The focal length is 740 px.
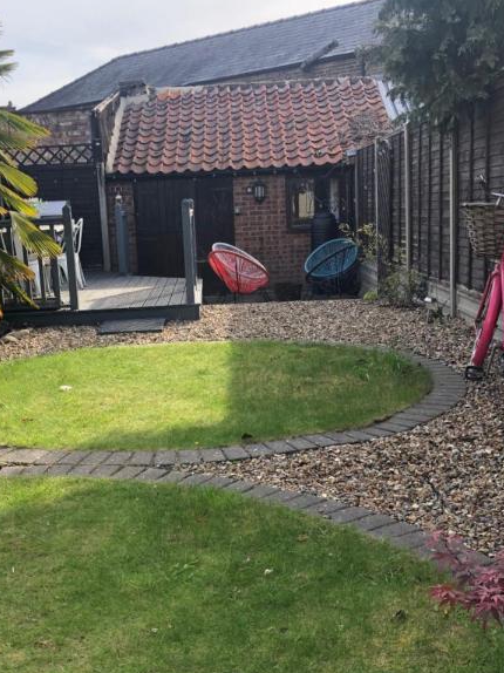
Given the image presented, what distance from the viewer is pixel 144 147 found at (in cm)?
1674

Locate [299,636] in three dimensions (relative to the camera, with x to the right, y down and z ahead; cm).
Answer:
(16, 101, 250)

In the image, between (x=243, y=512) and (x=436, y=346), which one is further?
(x=436, y=346)

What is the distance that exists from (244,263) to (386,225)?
8.46 feet

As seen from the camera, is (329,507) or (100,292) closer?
(329,507)

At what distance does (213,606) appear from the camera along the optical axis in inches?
106

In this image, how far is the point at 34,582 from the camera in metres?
2.90

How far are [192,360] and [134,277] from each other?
737 cm

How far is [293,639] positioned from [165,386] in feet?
12.6

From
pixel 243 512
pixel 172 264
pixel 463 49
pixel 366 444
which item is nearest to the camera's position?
pixel 243 512

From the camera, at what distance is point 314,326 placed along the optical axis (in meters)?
8.75

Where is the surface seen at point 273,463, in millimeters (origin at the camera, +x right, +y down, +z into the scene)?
(121, 726, 4251)

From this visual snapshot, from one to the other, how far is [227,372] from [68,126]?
11.1 m

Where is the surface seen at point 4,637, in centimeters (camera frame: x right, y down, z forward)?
(-86, 105, 252)

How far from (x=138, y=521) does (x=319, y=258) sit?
410 inches

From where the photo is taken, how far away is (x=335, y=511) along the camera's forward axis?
3.56 metres

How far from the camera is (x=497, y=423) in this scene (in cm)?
470

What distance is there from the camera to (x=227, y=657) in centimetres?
239

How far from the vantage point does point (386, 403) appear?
5.30 metres

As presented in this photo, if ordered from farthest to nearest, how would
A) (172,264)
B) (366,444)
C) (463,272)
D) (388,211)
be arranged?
(172,264), (388,211), (463,272), (366,444)

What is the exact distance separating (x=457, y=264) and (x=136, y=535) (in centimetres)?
568

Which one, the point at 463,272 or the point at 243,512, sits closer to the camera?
the point at 243,512

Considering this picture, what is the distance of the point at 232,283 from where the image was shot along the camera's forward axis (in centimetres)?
1298
